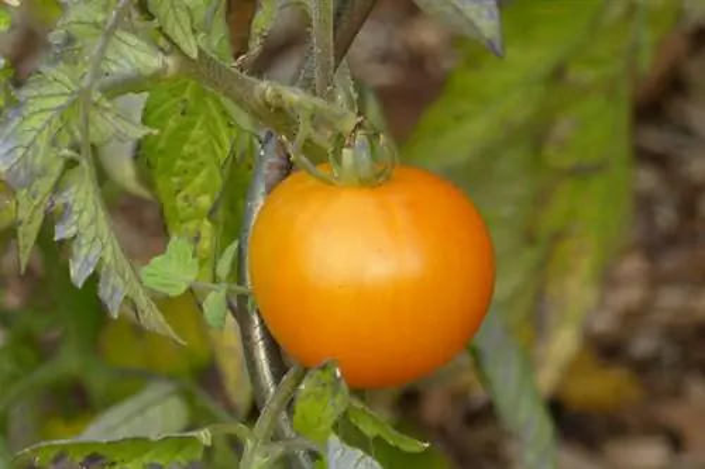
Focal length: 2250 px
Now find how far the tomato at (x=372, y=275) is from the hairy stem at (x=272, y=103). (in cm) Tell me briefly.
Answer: About 5.3 cm apart.
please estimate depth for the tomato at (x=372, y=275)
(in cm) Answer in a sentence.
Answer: The depth is 58.7 cm.
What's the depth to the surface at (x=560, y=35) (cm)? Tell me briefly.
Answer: Looks like 86.6 cm.
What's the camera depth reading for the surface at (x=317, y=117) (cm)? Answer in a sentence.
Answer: It's roughly 59.9 cm from the lens.
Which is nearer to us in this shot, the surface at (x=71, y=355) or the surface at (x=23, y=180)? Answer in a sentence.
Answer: I'd say the surface at (x=23, y=180).
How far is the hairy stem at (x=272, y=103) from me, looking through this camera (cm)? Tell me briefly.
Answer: Around 59.5 cm.
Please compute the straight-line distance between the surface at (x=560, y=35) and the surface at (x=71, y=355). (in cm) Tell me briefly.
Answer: About 22.4 cm apart.
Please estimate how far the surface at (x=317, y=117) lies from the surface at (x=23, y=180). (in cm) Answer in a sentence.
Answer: That's roughly 8.2 cm.
